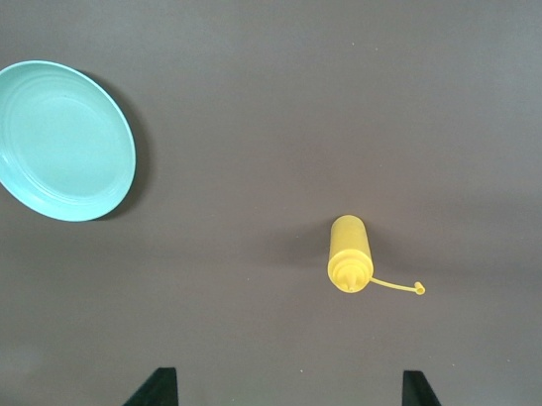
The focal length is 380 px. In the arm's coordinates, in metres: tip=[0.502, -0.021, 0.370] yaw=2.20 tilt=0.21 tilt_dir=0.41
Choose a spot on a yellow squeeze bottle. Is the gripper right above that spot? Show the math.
Yellow squeeze bottle: at (350, 266)
Where the gripper would land: (320, 194)
Offset right in the picture ≈ 0.034 m
Offset up in the picture ≈ -0.043 m
Picture right, in the arm's axes = (cos(yaw), sin(yaw)) = (cos(2.20), sin(2.20)) = (-0.589, 0.808)
Picture up, in the arm's axes = (-sin(yaw), cos(yaw)) = (-0.808, -0.589)
Move = offset right × picture right + offset up × picture up = 0.034 × (-0.589, 0.808) + (-0.043) × (-0.808, -0.589) = (0.015, 0.053) m
New position = tip + move = (0.502, -0.021) + (0.015, 0.053) = (0.517, 0.032) m
Length of the move = √(0.015² + 0.053²) = 0.055 m
Lined up (within 0.02 m)? 0.055 ≥ 0.02, so no
